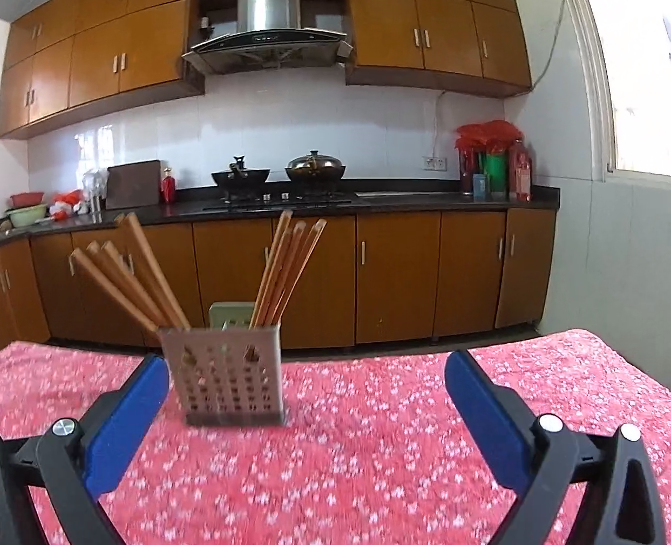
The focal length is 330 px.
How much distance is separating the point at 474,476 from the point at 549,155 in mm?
1928

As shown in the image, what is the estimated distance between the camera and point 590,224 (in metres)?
1.320

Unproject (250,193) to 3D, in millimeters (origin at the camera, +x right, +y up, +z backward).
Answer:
(-441, 412, -1676)

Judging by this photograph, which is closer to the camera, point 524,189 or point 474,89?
point 524,189

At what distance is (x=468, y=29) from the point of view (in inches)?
56.90

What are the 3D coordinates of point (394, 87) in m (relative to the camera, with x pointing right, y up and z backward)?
(0.396, 1.169, -1.866)

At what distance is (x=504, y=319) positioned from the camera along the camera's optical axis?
174.2 cm

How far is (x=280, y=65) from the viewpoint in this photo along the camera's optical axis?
1690 millimetres

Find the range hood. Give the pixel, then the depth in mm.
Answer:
(265, 37), 1328 mm

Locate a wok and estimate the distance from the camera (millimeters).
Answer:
(241, 176), 1537 millimeters

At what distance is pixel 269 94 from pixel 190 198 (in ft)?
2.717

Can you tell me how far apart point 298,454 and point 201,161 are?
6.461ft

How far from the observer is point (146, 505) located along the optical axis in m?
0.230

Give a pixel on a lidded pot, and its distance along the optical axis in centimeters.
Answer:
[315,167], 160.1 centimeters

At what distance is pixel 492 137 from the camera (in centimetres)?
175.9

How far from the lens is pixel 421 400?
1.404 feet

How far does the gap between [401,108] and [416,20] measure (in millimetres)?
607

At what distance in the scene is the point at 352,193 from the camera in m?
1.944

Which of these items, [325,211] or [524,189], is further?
[524,189]

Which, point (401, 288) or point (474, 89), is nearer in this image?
point (401, 288)
